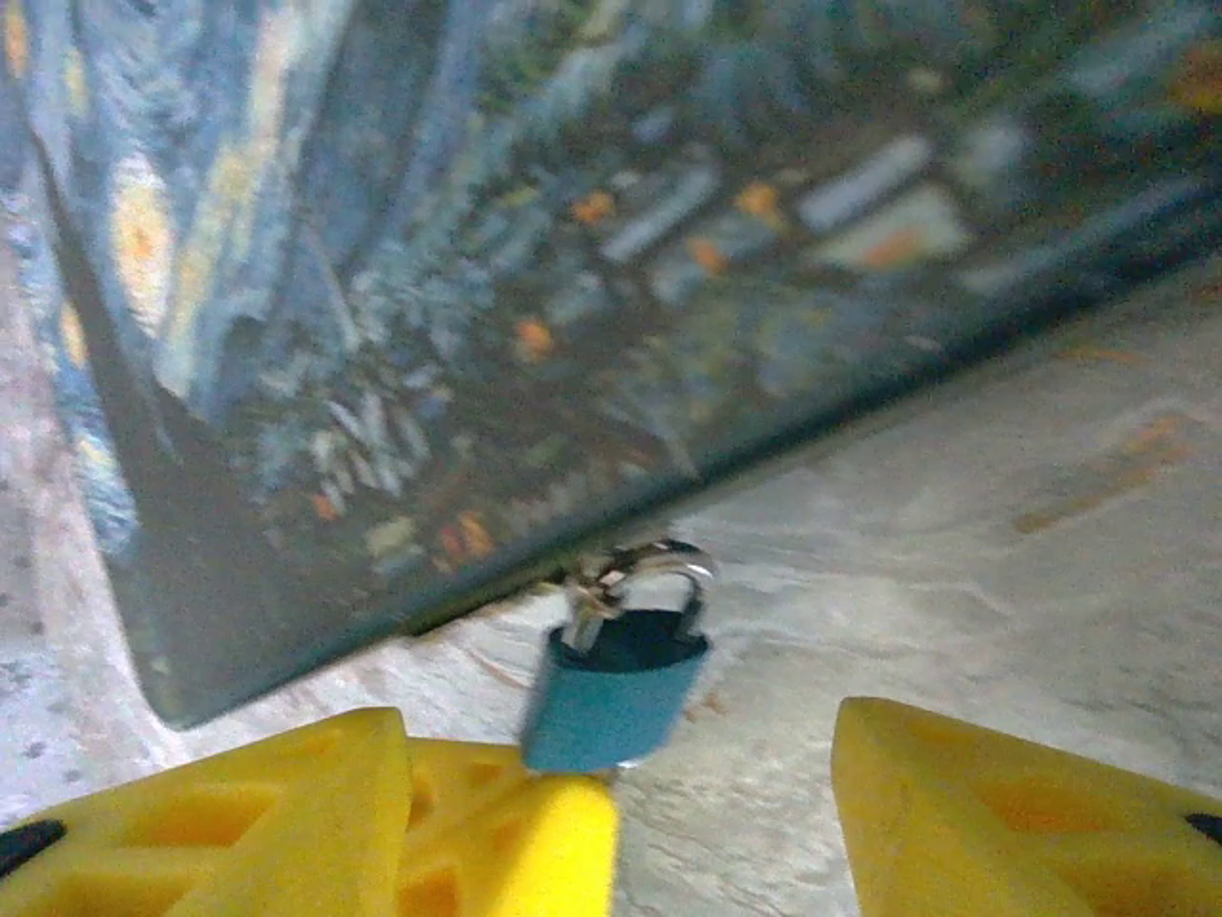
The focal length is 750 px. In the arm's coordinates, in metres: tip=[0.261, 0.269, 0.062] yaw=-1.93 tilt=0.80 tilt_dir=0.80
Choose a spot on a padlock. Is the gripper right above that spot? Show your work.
Padlock: at (615, 692)
Where the gripper would land: (807, 634)
Error right in the picture ≈ -0.010 m
Error up in the picture ≈ -0.001 m
Picture right, in the arm's axes = (cos(yaw), sin(yaw)) = (cos(-1.93), sin(-1.93)) = (-0.352, -0.936)
Picture up, in the arm's axes = (-sin(yaw), cos(yaw)) = (0.936, -0.352)
Move = error right × picture right + error up × picture up = -0.010 × (-0.352, -0.936) + (-0.001) × (0.936, -0.352) = (0.003, 0.010) m
New position = tip + move = (0.261, 0.269) + (0.003, 0.010) = (0.264, 0.279) m
Length of the move = √(0.003² + 0.010²) = 0.010 m
Lined up (within 0.02 m)? 0.010 < 0.02, so yes
